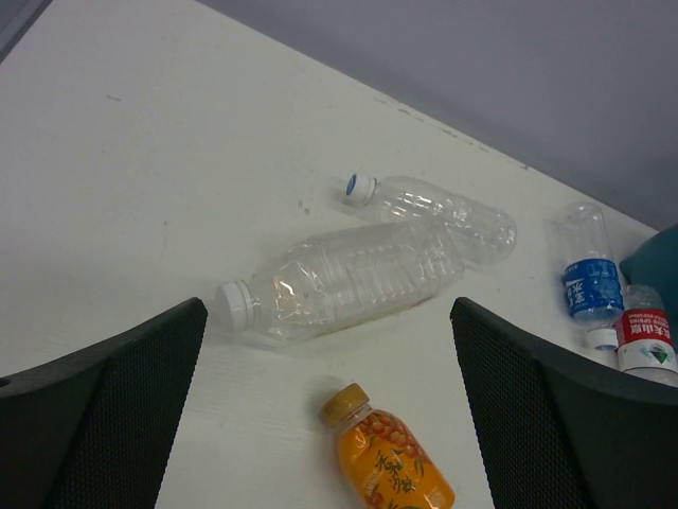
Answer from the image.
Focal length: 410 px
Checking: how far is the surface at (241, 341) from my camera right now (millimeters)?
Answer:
The depth is 357 mm.
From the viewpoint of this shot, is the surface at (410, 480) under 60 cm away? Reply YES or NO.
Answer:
YES.
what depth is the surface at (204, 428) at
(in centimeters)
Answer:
Looks like 31.8 cm.
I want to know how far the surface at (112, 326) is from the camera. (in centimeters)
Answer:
Close to 31.9 cm.
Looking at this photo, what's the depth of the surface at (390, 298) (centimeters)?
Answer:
The camera is 36.2 cm from the surface at (390, 298).
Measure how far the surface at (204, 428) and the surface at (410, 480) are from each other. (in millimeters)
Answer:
Best guess: 161 mm.
